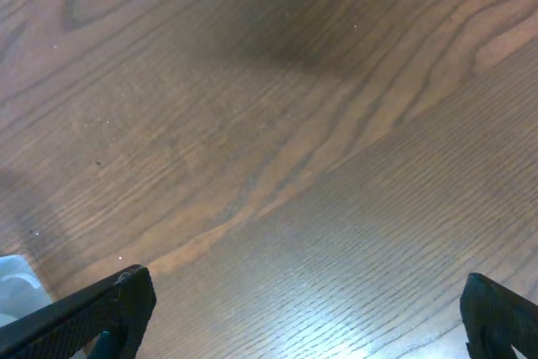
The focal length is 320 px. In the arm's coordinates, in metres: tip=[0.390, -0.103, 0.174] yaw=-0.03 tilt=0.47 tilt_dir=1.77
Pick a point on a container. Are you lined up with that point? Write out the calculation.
Container: at (7, 279)
Spot straight below the gripper: (329, 225)
Gap right in the picture: about -0.309 m
Gap up in the picture: about -0.057 m
Picture right, in the arm's axes = (cos(yaw), sin(yaw)) = (cos(-0.03), sin(-0.03)) = (1.000, -0.030)
Picture up, in the arm's axes = (-sin(yaw), cos(yaw)) = (0.030, 1.000)
Move = gap right * picture right + gap up * picture up = -0.309 * (1.000, -0.030) + (-0.057) * (0.030, 1.000) = (-0.311, -0.048) m
New position = tip + move = (0.390, -0.103) + (-0.311, -0.048) = (0.079, -0.151) m
Distance to move = sqrt((-0.311)^2 + (-0.048)^2) = 0.315 m
Lined up (within 0.02 m)? 0.315 >= 0.02, so no
